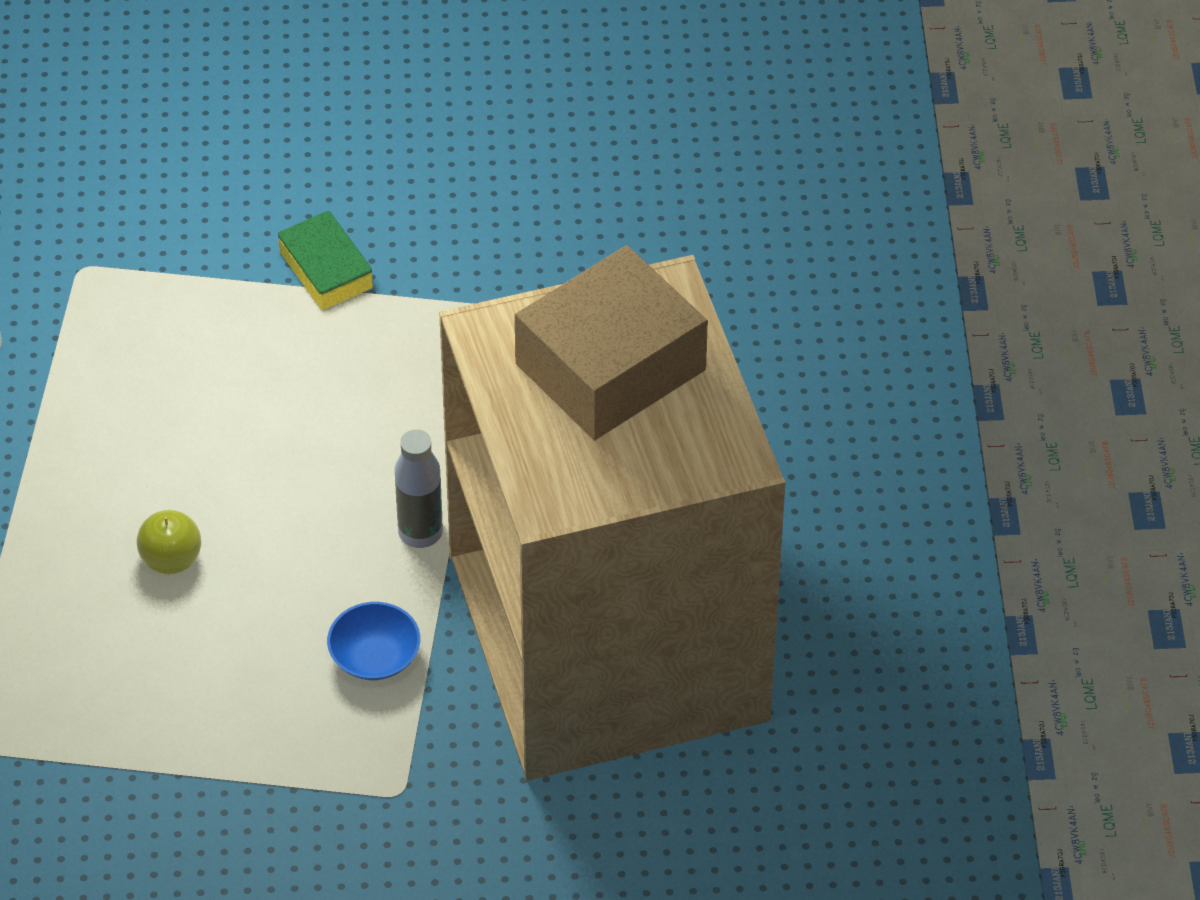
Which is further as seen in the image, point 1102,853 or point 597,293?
point 1102,853

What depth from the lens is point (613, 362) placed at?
370.4 cm

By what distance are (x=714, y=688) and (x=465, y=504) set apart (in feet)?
1.050

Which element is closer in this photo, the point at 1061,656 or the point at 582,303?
the point at 582,303

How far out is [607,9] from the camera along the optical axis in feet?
15.064

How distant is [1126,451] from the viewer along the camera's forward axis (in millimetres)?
5074

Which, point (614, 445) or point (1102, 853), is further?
point (1102, 853)

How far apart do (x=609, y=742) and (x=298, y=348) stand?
600 millimetres

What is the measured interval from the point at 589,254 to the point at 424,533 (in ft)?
1.370

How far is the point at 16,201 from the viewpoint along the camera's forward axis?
441.7 cm

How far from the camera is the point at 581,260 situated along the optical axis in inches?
172.00

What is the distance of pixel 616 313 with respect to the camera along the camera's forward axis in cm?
373.9

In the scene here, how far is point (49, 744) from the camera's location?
399.2 centimetres

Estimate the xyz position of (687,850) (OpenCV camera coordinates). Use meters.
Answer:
(0.082, 0.377, 3.923)

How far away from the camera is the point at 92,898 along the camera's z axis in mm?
3888

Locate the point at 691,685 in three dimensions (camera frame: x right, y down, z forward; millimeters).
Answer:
(86, 222, 3924)

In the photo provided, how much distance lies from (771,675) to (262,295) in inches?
29.30
